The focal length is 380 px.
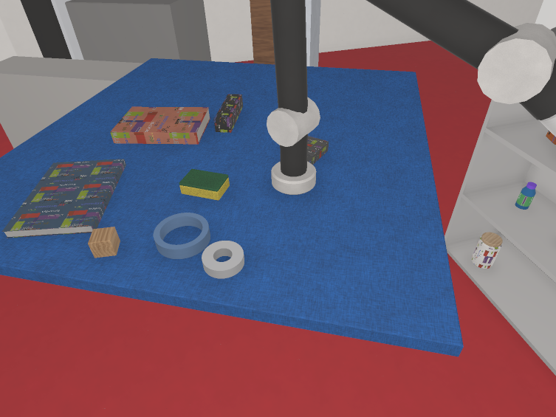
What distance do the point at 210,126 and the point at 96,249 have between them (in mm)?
510

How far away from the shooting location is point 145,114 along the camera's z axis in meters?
1.039

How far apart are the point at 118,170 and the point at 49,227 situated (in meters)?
0.204

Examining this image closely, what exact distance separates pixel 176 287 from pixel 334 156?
49.2 cm

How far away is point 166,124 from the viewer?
987 millimetres

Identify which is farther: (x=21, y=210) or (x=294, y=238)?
(x=21, y=210)

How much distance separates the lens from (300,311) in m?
0.564

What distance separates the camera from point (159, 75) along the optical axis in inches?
53.98

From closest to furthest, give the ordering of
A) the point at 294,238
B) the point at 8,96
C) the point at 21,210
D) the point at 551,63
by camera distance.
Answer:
the point at 551,63 → the point at 294,238 → the point at 21,210 → the point at 8,96

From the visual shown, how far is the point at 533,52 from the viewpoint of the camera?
1.320ft

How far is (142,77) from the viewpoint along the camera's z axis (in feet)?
4.453

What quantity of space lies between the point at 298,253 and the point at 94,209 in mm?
412

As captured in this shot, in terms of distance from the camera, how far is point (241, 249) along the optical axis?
0.643m

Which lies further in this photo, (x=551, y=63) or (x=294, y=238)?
(x=294, y=238)

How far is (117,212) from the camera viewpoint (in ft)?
2.487

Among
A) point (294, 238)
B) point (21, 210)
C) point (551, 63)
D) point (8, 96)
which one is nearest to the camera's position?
point (551, 63)

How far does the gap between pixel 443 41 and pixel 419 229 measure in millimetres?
343

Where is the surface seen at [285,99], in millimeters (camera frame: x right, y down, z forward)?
(14, -199, 679)

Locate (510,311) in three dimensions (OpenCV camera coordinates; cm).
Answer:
(89.0, 39.5, 143.1)

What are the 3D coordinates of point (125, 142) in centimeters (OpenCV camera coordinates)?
(-39.5, -17.3, 97.7)

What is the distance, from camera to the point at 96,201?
0.762m

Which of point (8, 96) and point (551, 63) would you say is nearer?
point (551, 63)

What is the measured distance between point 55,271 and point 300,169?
481 millimetres
